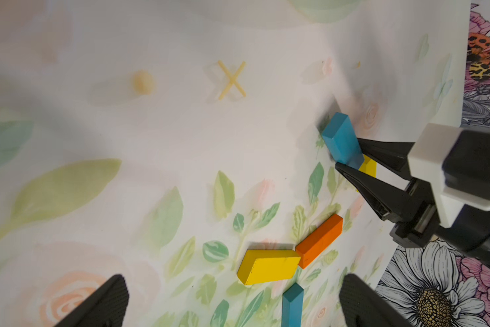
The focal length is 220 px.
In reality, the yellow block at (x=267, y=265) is 3.5 cm wide.
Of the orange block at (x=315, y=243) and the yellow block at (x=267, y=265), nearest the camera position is the yellow block.
